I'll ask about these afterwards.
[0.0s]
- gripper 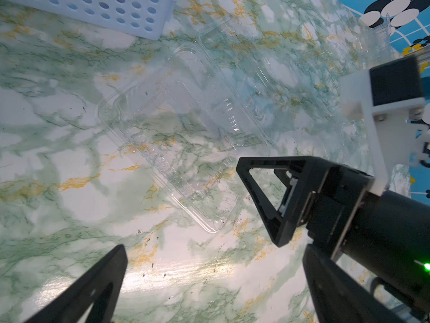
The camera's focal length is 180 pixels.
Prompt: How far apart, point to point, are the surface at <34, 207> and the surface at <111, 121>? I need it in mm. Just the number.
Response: 107

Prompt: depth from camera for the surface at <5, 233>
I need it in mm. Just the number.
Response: 168

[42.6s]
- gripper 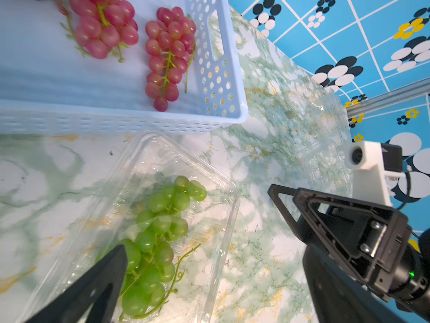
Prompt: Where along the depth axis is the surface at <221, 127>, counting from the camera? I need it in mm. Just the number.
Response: 306

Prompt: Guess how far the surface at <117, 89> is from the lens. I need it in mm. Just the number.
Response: 210

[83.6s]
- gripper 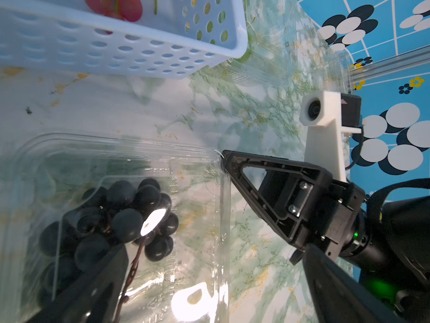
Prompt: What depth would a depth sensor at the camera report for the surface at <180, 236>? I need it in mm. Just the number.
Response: 198

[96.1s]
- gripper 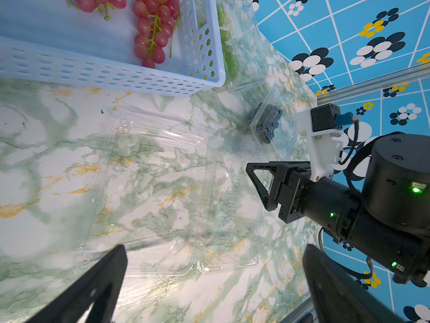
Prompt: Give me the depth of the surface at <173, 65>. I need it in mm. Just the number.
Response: 293

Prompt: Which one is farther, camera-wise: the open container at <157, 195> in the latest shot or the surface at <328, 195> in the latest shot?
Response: open container at <157, 195> in the latest shot

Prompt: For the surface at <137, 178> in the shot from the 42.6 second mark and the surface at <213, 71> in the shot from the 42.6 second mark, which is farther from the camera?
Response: surface at <213, 71> in the shot from the 42.6 second mark

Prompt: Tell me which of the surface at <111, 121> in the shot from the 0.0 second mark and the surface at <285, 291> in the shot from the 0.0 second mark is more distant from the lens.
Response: surface at <285, 291> in the shot from the 0.0 second mark

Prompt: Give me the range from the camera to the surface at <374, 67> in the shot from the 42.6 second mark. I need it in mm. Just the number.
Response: 570

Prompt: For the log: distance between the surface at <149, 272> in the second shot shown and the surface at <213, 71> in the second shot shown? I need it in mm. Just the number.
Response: 237

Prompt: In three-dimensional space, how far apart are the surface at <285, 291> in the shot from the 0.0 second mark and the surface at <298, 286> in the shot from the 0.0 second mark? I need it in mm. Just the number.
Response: 33

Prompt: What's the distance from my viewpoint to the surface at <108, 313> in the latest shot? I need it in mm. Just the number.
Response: 85

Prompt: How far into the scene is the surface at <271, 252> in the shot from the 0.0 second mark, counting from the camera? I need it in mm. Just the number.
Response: 311

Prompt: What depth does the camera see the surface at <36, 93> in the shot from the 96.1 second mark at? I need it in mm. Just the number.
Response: 180

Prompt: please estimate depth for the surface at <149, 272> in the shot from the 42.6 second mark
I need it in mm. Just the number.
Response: 177

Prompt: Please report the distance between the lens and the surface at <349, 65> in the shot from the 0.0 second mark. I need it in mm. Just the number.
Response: 453

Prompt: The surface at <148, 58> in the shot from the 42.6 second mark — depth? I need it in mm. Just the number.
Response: 240

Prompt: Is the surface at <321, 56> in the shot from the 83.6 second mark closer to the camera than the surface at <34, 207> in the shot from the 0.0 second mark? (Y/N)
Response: N.

